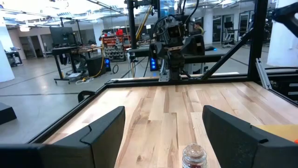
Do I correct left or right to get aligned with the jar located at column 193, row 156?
Looks like right.
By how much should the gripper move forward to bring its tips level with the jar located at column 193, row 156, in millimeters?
I'd say 97 millimeters.
